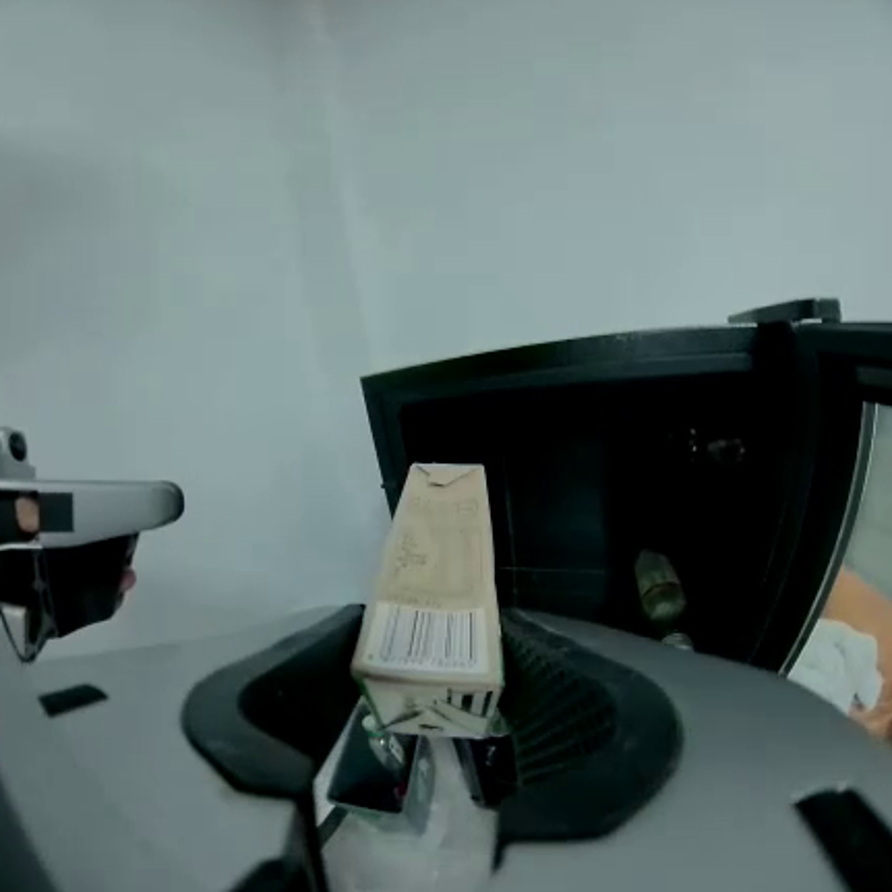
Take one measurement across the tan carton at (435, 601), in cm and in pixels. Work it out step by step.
Physical size ≈ 4.0 cm
Endpoints: (369, 604), (497, 599)
Apparent size = √((497 − 369)² + (604 − 599)²) = 128 px
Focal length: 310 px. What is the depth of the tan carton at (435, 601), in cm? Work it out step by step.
Depth = focal length × physical size ÷ apparent size = 310 × 4.0 ÷ 128 = 9.7 cm
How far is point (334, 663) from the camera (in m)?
0.078
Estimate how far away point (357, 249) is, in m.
0.557
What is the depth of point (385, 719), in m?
0.081
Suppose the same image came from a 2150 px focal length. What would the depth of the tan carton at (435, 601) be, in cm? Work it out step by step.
Depth = focal length × physical size ÷ apparent size = 2150 × 4.0 ÷ 128 = 67.2 cm
